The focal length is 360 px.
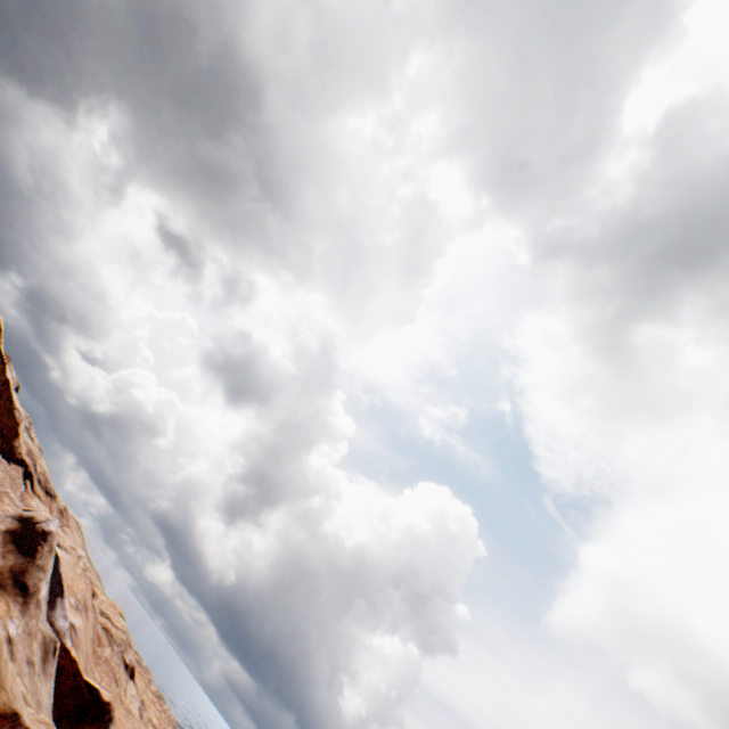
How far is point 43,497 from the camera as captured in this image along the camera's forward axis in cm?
4547

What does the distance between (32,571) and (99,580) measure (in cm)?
4650

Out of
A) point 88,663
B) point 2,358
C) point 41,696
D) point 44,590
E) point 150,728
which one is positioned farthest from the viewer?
point 2,358

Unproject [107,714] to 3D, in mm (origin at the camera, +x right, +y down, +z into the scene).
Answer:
(-15922, 21711, 22594)

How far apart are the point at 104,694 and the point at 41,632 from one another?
27.7 ft

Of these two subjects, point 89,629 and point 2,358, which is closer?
point 89,629

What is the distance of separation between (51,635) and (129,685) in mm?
20456

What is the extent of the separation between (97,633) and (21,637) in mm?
19171

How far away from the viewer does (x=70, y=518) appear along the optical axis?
5081 centimetres

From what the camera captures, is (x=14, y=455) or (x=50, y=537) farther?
(x=14, y=455)

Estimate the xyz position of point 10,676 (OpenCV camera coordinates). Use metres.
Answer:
(-7.23, 6.37, 7.45)

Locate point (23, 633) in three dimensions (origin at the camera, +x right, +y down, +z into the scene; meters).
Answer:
(-15.84, 12.51, 16.92)

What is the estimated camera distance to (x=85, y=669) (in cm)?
2661

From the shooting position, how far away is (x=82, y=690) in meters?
22.6

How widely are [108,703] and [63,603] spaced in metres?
7.01

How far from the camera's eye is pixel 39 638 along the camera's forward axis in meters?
18.2

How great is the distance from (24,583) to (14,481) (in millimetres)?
13016

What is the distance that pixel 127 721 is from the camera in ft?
93.6

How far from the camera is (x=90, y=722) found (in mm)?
22203

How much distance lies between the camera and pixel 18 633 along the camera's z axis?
54.3 ft

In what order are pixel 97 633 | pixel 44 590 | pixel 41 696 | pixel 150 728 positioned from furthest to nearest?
pixel 150 728 → pixel 97 633 → pixel 44 590 → pixel 41 696

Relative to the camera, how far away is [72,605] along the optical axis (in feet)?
84.6

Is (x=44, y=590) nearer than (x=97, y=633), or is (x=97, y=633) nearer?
(x=44, y=590)
